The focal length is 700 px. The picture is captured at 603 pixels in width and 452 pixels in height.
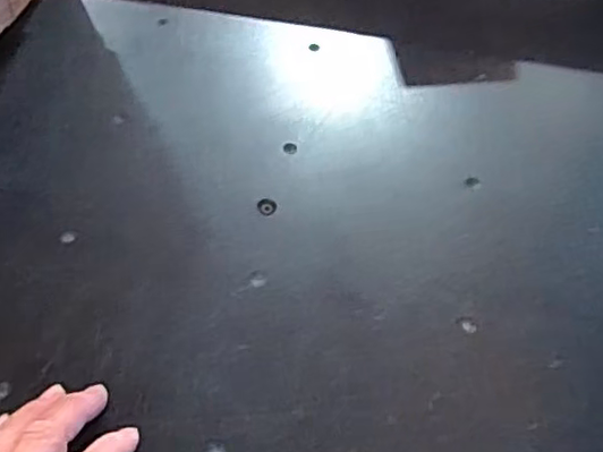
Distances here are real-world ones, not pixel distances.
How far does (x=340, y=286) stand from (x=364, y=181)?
3.19 inches

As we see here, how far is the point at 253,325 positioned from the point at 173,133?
0.535 ft

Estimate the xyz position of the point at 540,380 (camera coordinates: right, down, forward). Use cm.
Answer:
(13.3, 8.5, 43.4)

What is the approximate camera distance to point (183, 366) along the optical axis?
1.394 ft

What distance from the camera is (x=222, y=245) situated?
1.534 feet

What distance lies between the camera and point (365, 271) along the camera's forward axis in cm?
46.2

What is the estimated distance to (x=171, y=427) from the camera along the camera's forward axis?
40.5cm

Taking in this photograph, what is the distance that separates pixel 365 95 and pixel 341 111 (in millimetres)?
26

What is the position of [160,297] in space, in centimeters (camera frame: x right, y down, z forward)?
(-9.1, 4.4, 44.8)

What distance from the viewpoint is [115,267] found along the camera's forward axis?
457mm

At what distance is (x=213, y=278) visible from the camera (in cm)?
45.6

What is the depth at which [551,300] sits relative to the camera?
0.464 meters

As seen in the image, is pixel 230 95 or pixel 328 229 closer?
pixel 328 229

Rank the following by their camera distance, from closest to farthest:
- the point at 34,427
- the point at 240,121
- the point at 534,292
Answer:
1. the point at 34,427
2. the point at 534,292
3. the point at 240,121

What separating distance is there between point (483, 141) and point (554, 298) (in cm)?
12.3

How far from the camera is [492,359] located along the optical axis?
440 mm

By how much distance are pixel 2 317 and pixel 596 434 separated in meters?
0.348

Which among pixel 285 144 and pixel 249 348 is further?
pixel 285 144

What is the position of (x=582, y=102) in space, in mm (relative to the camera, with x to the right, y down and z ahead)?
(209, -96, 547)

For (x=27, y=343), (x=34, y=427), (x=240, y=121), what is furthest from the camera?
(x=240, y=121)

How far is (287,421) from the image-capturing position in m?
0.414

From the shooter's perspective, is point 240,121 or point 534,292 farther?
point 240,121

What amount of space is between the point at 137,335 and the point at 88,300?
41 mm
